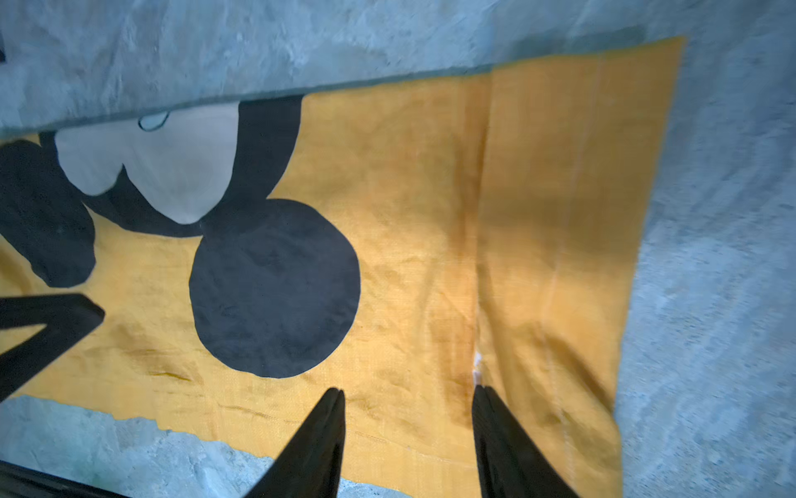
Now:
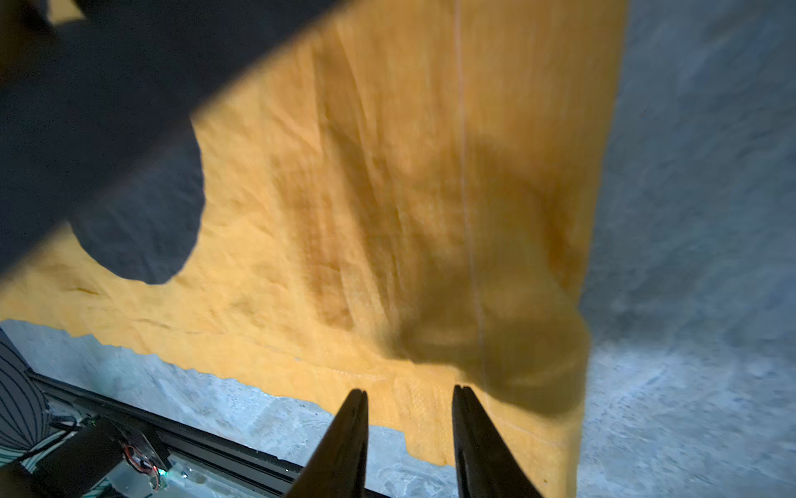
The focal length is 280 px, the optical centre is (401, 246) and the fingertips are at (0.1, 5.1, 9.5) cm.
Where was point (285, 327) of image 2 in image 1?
[402, 421]
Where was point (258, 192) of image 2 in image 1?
[399, 322]
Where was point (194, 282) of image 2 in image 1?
[319, 380]
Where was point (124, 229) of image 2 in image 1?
[249, 330]
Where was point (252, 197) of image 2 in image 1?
[393, 325]
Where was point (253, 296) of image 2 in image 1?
[373, 394]
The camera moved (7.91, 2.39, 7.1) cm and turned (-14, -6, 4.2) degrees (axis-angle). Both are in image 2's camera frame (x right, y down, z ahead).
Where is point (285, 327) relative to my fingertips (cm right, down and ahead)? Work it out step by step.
Match in image 1: (402, 421)
Lens distortion: small
Corrected for the turn = (402, 421) rotated by (14, 6, -4.2) degrees = (439, 336)
Parallax in x = 439 - 285 = 154 px
Pixels from centre = 439 - 401 = 38 px
Depth = (focal length * move right - pixels from centre * move ahead) / parallax = (280 * 7.91 - 38 * 7.1) / 154 = (2214.8 - 269.8) / 154 = 1945 / 154 = 12.6 cm
Right of the camera: about -5.2 cm
Down from the camera: about 3.4 cm
From the fingertips = (right, down, depth) - fingertips = (-5.2, 3.4, 12.6) - (0.1, 5.1, 9.5) = (-5.3, -1.7, 3.1) cm
If I closed now, would that point be between the fingertips? no
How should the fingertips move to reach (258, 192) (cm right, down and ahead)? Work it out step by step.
Match in image 1: (399, 322)
Lens distortion: small
Corrected for the turn = (399, 322) rotated by (14, 6, -4.2) degrees = (431, 251)
Parallax in x = 431 - 258 = 173 px
Pixels from centre = 431 - 401 = 30 px
Depth = (focal length * move right - pixels from centre * move ahead) / parallax = (280 * 7.91 - 30 * 7.1) / 173 = (2214.8 - 213) / 173 = 2001.8 / 173 = 11.6 cm
Right of the camera: about -6.0 cm
Down from the camera: about -2.1 cm
From the fingertips = (right, down, depth) - fingertips = (-6.0, -2.1, 11.6) - (0.1, 5.1, 9.5) = (-6.1, -7.2, 2.1) cm
If I closed now, would that point be between the fingertips? no
